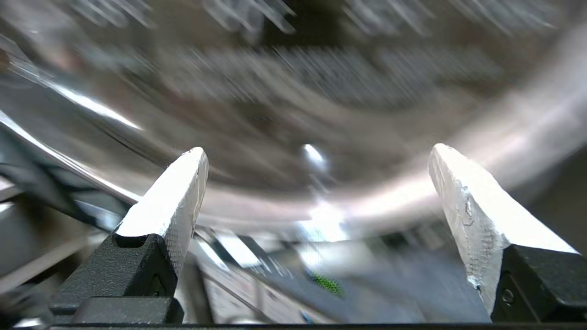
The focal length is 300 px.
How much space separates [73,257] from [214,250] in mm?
1110

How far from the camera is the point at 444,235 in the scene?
31.8 centimetres

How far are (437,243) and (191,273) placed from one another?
73.5 centimetres

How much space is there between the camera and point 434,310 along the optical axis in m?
0.374

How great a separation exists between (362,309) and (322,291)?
2.61 inches

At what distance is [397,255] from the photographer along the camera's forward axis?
1.187ft

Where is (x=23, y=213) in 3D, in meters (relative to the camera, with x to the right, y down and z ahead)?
(-1.044, 0.185, 1.142)

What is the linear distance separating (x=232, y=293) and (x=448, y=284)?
499 millimetres

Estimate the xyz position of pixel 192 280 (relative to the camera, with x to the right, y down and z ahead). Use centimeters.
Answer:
(-30.1, 33.8, 87.6)

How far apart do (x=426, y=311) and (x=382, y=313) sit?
0.220 ft

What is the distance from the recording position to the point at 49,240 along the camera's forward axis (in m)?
1.248

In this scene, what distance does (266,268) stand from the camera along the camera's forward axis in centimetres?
54.5

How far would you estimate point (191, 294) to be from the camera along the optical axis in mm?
921

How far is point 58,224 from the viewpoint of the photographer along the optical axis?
126.8cm

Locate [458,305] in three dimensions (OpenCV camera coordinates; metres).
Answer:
(0.195, 0.166, 0.351)

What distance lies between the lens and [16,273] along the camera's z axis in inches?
46.03

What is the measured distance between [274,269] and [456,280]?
29.5 cm

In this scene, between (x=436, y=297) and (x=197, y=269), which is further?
(x=197, y=269)

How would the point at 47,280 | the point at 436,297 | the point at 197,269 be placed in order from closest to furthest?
the point at 436,297 → the point at 197,269 → the point at 47,280

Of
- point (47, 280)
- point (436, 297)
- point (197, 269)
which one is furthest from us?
point (47, 280)

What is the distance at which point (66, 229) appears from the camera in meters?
1.296
